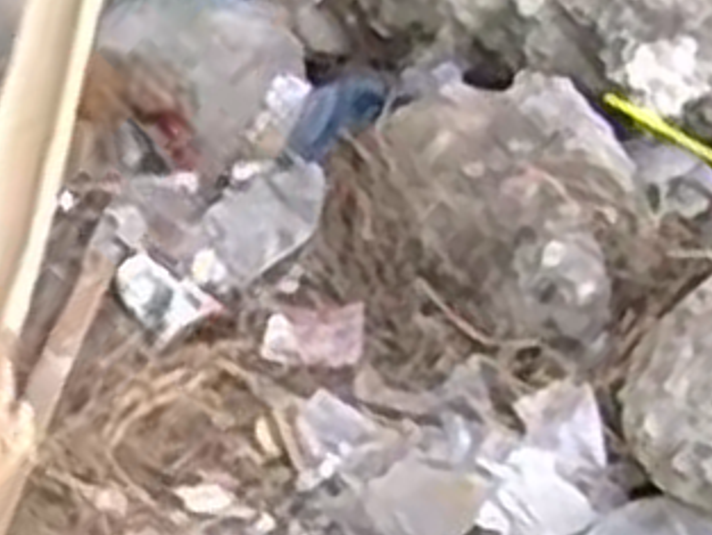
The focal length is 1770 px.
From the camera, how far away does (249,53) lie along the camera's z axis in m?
1.490

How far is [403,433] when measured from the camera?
124.8 centimetres

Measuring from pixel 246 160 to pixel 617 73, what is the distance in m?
0.321

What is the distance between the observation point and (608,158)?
1371mm

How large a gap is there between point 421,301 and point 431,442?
125 millimetres

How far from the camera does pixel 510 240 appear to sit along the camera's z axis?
1304 millimetres

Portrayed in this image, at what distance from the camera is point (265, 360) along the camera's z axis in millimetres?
1307

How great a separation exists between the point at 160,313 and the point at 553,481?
0.327m

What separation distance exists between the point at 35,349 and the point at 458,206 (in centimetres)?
33.0

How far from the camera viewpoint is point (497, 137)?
136.2cm

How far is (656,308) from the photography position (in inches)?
51.75

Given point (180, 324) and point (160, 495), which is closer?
point (160, 495)

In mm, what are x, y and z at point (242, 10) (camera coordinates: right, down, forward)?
(-100, -226, 1542)

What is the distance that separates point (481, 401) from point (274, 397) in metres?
0.149

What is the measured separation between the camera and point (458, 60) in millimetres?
1473

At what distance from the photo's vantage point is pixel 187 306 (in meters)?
1.353

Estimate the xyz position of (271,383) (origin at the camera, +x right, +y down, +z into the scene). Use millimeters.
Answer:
(-61, 84, 1292)

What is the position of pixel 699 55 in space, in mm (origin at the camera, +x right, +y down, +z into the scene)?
(271, -167, 1394)

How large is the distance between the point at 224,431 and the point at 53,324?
162mm
